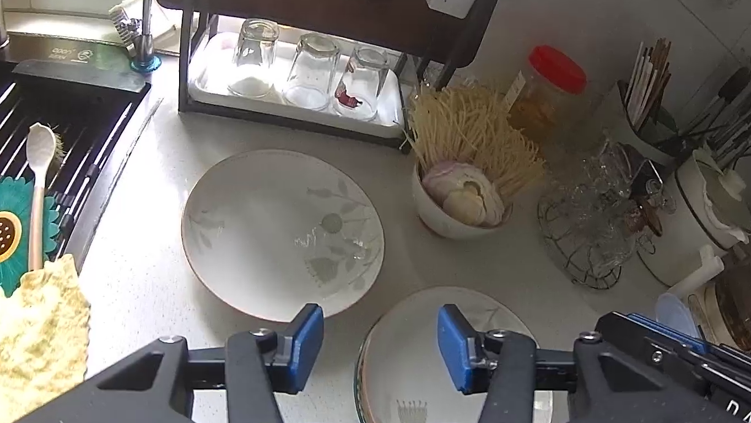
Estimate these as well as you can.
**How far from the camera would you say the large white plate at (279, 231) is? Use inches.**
15.4 in

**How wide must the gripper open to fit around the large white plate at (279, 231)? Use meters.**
0.184 m

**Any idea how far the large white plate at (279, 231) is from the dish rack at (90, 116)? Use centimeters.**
32.7 cm

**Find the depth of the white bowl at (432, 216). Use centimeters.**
41.4 cm

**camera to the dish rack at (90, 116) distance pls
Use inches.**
17.2 in

